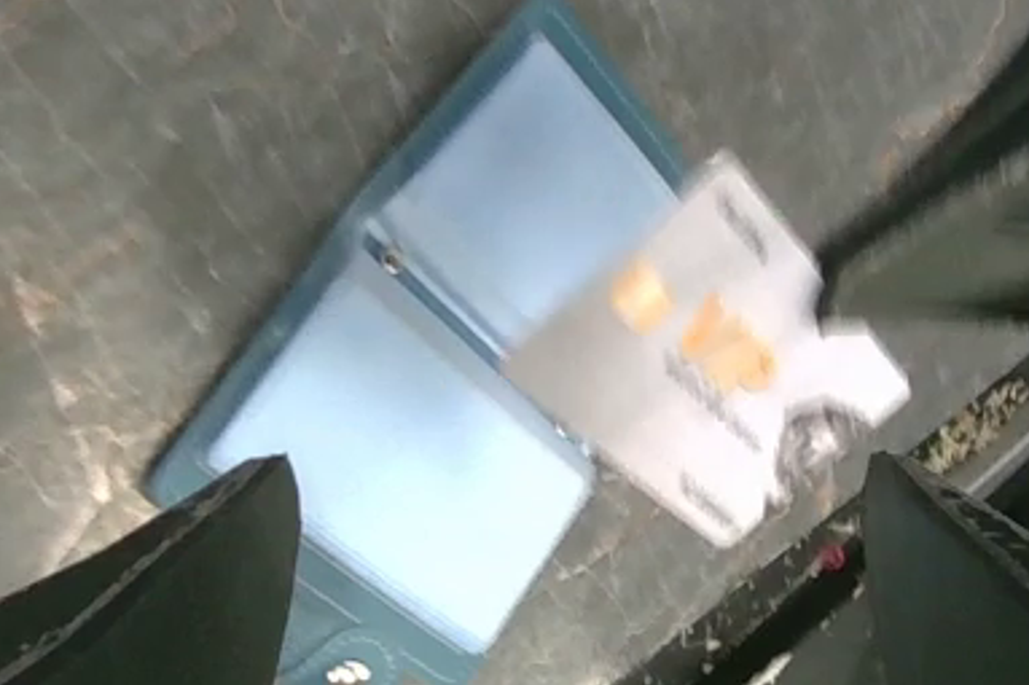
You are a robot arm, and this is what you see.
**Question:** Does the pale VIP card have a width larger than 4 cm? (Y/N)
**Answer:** Y.

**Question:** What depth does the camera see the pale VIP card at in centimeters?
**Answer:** The distance from the camera to the pale VIP card comes out to 21.2 cm.

